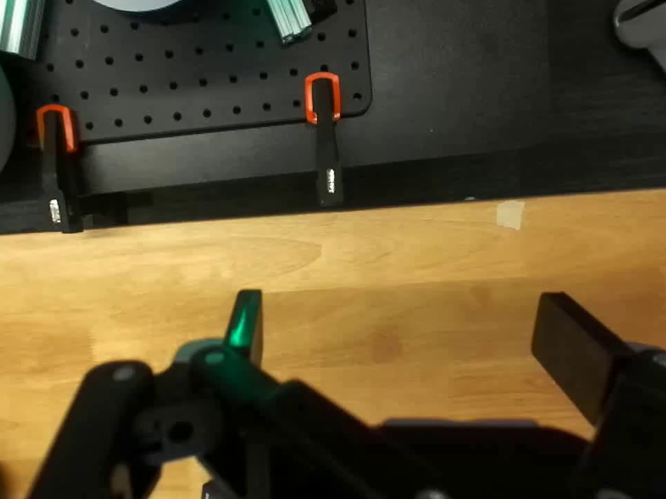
**What depth would a depth sensor at the camera report for the spot at pixel 494,248?**
47.7 cm

**What depth would a depth sensor at the camera report for the spot at pixel 394,416?**
49.7 cm

**What depth would a depth sensor at the camera report for the orange clamp at 322,104?**
42.8 cm

**What depth would a depth sensor at the camera report for the spot at pixel 627,85?**
122.9 cm

**What depth would a depth sensor at the camera report for the spot at pixel 459,459?**
8.8 cm

**What depth would a depth sensor at the camera report for the spot at pixel 345,308?**
48.1 cm

